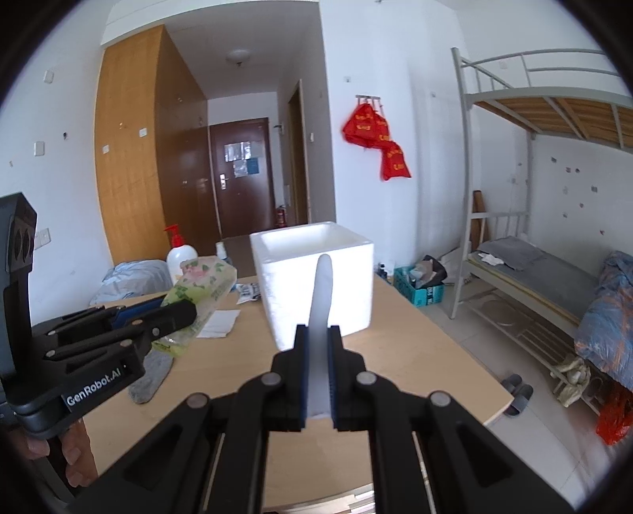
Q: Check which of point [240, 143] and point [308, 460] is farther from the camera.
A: point [240, 143]
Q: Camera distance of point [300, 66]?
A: 1.82 m
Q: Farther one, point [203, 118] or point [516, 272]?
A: point [203, 118]
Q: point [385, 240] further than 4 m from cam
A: no
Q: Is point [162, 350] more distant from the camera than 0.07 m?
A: yes
